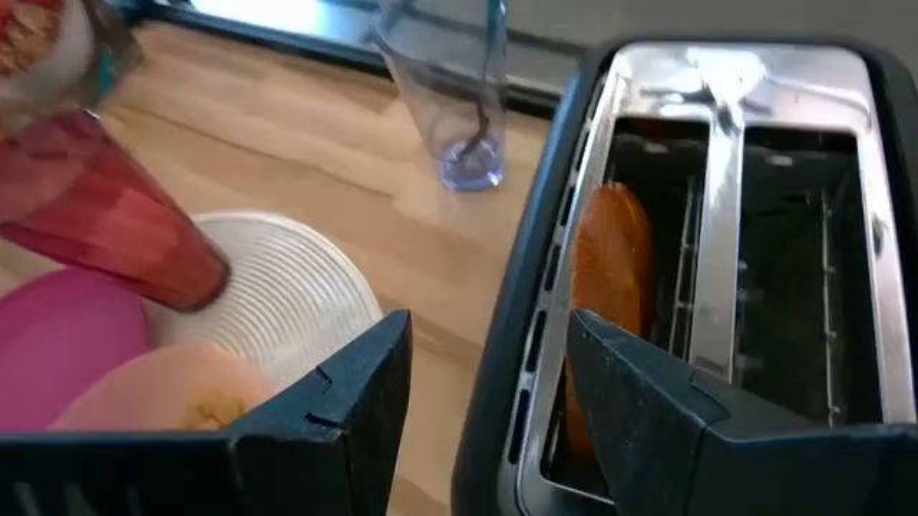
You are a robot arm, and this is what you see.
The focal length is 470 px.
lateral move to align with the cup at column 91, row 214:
Left by 9.2 inches.
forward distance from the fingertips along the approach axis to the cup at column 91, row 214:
6.9 inches.
